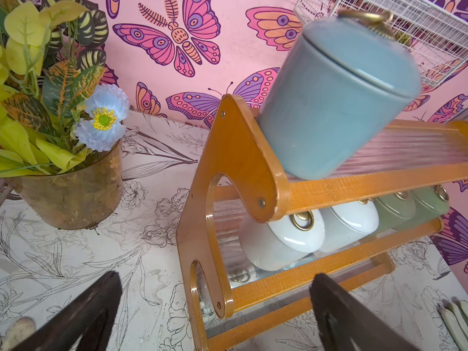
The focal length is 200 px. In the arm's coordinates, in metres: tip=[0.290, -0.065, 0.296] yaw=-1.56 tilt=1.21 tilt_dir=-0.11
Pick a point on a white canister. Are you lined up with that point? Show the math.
White canister: pixel (276, 243)
Spot straight below the gripper: (161, 334)
Error right in the image ≈ 0.084 m
Error up in the image ≈ 0.055 m
Image right, in the arm's axes = (cos(yaw), sin(yaw)) = (cos(-1.56), sin(-1.56)) = (0.011, -1.000)
Image up, in the arm's axes = (-sin(yaw), cos(yaw)) = (1.000, 0.011)
Move = error right × image right + error up × image up = 0.084 × (0.011, -1.000) + 0.055 × (1.000, 0.011) = (0.056, -0.083) m
New position = tip + move = (0.290, -0.065) + (0.056, -0.083) = (0.346, -0.148) m
Distance to move = √(0.056² + (-0.083)²) = 0.100 m
Lined up (within 0.02 m)? 0.100 ≥ 0.02, so no
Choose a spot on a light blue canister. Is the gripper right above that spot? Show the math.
Light blue canister: pixel (348, 82)
Spot straight below the gripper: (161, 334)
Error right in the image ≈ 0.047 m
Error up in the image ≈ 0.072 m
Image right, in the arm's axes = (cos(yaw), sin(yaw)) = (cos(-1.56), sin(-1.56)) = (0.011, -1.000)
Image up, in the arm's axes = (-sin(yaw), cos(yaw)) = (1.000, 0.011)
Move = error right × image right + error up × image up = 0.047 × (0.011, -1.000) + 0.072 × (1.000, 0.011) = (0.073, -0.046) m
New position = tip + move = (0.290, -0.065) + (0.073, -0.046) = (0.363, -0.111) m
Distance to move = √(0.073² + (-0.046)²) = 0.086 m
Lined up (within 0.02 m)? 0.086 ≥ 0.02, so no
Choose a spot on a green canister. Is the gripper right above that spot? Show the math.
Green canister: pixel (430, 196)
Spot straight below the gripper: (161, 334)
Error right in the image ≈ 0.363 m
Error up in the image ≈ 0.149 m
Image right, in the arm's axes = (cos(yaw), sin(yaw)) = (cos(-1.56), sin(-1.56)) = (0.011, -1.000)
Image up, in the arm's axes = (-sin(yaw), cos(yaw)) = (1.000, 0.011)
Move = error right × image right + error up × image up = 0.363 × (0.011, -1.000) + 0.149 × (1.000, 0.011) = (0.153, -0.361) m
New position = tip + move = (0.290, -0.065) + (0.153, -0.361) = (0.443, -0.426) m
Distance to move = √(0.153² + (-0.361)²) = 0.392 m
Lined up (within 0.02 m)? 0.392 ≥ 0.02, so no
